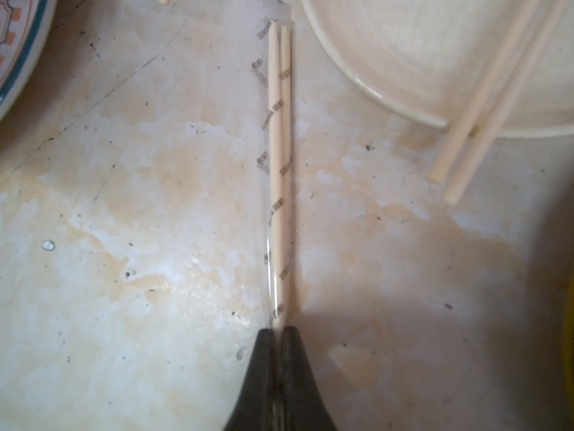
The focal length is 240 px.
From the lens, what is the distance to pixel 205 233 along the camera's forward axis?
110 millimetres

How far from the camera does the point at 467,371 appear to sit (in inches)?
3.75

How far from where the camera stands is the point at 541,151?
0.316 ft

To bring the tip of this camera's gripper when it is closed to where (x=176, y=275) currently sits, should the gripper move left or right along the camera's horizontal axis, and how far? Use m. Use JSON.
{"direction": "left", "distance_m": 0.048}

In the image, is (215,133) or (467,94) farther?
(215,133)

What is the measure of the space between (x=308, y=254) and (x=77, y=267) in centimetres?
11.5

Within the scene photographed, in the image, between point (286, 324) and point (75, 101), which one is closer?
point (286, 324)

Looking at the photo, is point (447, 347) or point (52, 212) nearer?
point (447, 347)

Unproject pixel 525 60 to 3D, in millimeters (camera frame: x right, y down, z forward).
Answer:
(84, -51, 88)

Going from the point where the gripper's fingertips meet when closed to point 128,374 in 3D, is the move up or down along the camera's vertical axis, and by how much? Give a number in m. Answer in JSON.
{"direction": "down", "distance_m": 0.019}

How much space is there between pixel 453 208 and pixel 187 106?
0.125m

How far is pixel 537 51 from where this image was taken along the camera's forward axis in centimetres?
8.8

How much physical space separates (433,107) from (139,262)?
13.7 cm

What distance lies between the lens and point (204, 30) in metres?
0.117

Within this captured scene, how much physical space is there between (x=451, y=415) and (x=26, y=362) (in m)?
0.193

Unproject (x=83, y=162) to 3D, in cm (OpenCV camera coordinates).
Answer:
(-10.6, -2.5, 11.9)

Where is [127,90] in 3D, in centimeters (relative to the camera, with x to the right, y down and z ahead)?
(-8.2, -6.0, 11.9)

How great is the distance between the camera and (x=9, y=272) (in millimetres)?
120

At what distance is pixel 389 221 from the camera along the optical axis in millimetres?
103

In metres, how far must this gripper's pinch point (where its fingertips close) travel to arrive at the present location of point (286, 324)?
0.010

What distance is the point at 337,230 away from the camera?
0.105m

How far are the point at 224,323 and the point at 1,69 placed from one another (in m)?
0.175

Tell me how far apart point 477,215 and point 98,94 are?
0.186m

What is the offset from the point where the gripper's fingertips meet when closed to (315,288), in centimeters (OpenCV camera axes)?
(1.6, -2.0, 0.8)

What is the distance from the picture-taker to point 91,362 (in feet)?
0.366
